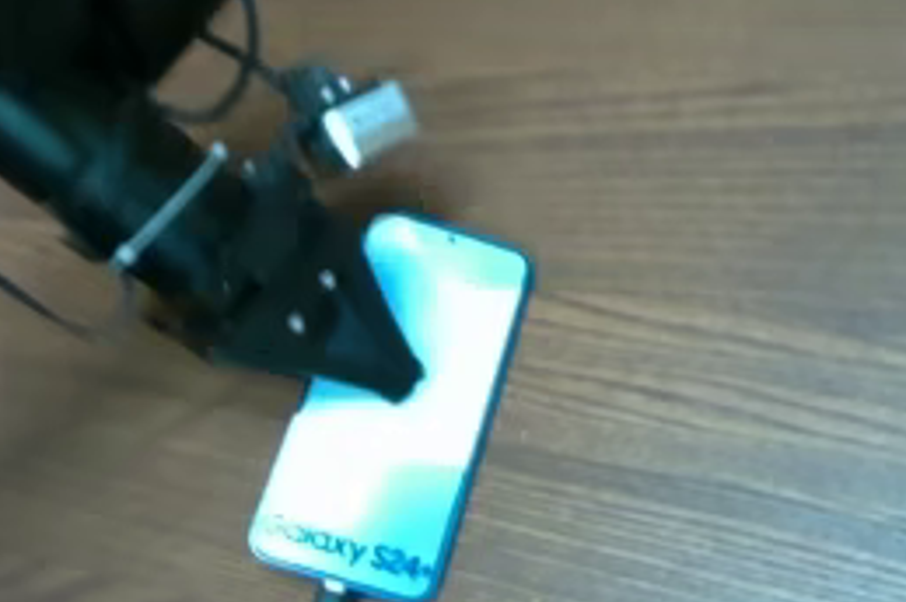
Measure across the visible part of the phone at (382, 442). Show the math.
True size ≈ 16.2 cm
Opposite edges: (339, 578), (451, 228)
Size in the image = √((451 - 339)² + (578 - 228)²) = 367 px
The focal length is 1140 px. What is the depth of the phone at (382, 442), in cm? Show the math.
Distance from the camera = focal length · true size / size in the image = 1140 · 16.2 / 367 = 50.3 cm
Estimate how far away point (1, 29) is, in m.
0.374
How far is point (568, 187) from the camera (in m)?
0.531
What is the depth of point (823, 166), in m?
0.505
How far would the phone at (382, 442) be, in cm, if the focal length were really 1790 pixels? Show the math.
Distance from the camera = focal length · true size / size in the image = 1790 · 16.2 / 367 = 79.0 cm
